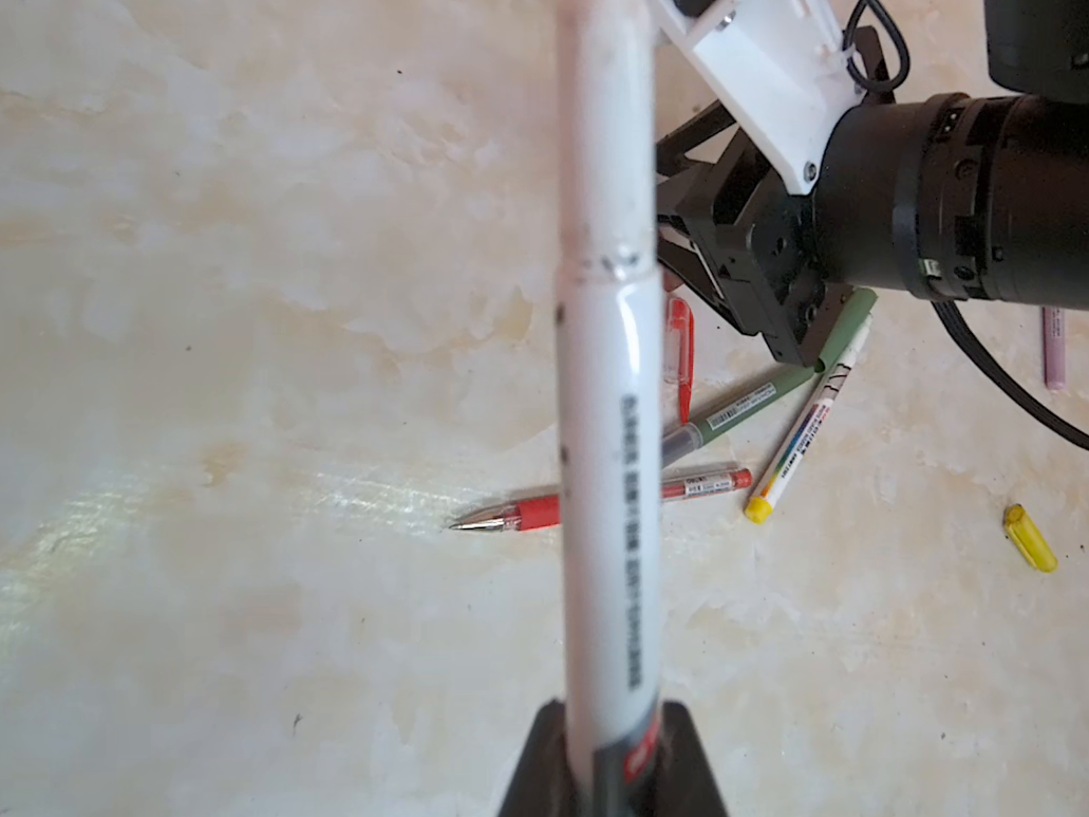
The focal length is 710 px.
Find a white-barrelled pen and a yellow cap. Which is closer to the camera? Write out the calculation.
White-barrelled pen: at (604, 368), depth ~ 6.7 cm
Yellow cap: at (1029, 537), depth ~ 40.8 cm
Compare the depths: 6.7 < 40.8
Closer to the camera: white-barrelled pen
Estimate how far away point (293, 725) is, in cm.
22.6
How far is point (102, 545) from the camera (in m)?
0.211
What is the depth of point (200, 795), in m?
0.212
